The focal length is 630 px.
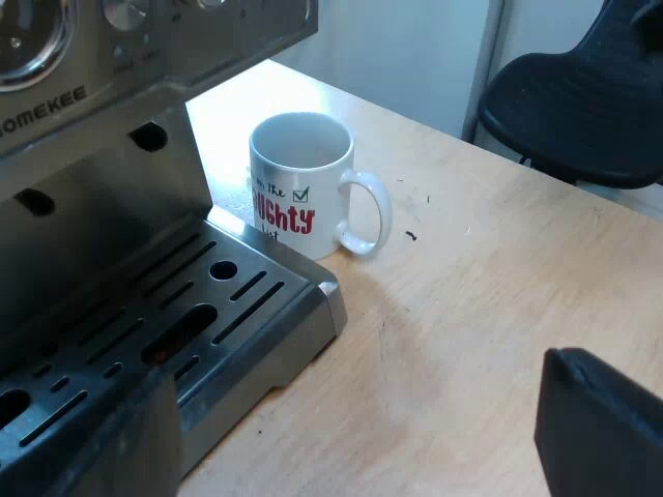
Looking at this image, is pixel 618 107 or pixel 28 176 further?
pixel 618 107

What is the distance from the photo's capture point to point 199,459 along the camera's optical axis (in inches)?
14.44

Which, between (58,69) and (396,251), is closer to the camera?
(58,69)

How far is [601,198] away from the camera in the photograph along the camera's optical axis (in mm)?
603

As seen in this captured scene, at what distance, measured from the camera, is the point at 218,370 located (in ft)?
1.208

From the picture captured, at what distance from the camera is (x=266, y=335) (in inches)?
15.34

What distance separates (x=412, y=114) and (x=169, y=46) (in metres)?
1.345

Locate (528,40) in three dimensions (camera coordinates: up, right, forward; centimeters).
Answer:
(47.3, 39.9, 133.7)

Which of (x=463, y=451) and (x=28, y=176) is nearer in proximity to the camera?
(x=28, y=176)

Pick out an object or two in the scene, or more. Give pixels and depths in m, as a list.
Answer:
- steel drip tray [275,353]: 0.392 m
- espresso machine [93,198]: 0.381 m
- wooden bench [488,311]: 0.491 m
- white mug [300,185]: 0.461 m

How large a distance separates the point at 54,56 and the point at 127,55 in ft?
0.097

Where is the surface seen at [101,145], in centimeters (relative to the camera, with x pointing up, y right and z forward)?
(4.4, -8.9, 23.6)

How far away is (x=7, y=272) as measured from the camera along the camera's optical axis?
1.156ft

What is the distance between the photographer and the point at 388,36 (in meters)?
1.442

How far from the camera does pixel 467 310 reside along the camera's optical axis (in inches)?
19.29

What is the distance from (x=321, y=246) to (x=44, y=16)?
1.085ft

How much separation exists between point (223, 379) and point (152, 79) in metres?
0.187

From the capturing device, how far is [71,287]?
39.9cm
